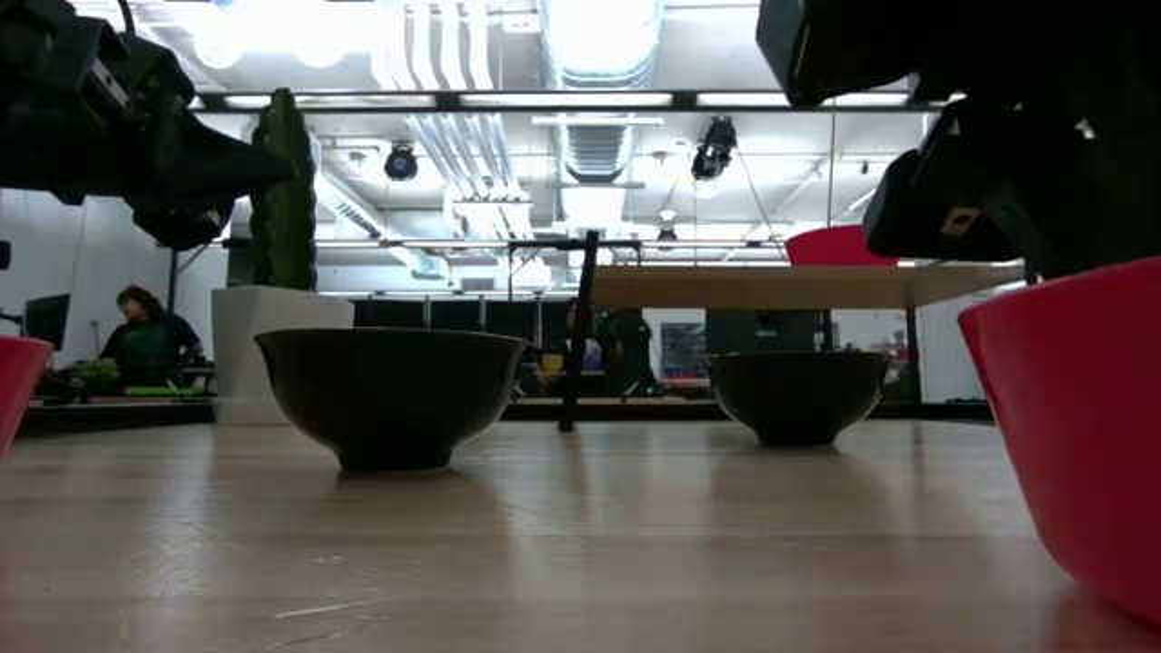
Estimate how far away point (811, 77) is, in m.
0.194
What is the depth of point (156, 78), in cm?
40.4
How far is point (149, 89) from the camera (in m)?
0.402
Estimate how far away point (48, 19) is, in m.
0.388
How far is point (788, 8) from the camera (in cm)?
17.8
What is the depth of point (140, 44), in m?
0.394
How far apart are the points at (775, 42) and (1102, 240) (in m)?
0.108
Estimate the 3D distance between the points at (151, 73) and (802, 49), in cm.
42.5
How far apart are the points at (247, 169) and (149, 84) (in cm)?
9.2
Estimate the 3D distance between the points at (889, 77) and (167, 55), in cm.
44.9
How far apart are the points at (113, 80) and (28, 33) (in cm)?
6.0
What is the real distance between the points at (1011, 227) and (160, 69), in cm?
49.4
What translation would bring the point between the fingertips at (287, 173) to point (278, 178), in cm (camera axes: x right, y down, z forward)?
-0.4, 0.5, -0.5
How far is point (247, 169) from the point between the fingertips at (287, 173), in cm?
2.4
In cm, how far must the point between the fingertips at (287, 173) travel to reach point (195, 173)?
5.4
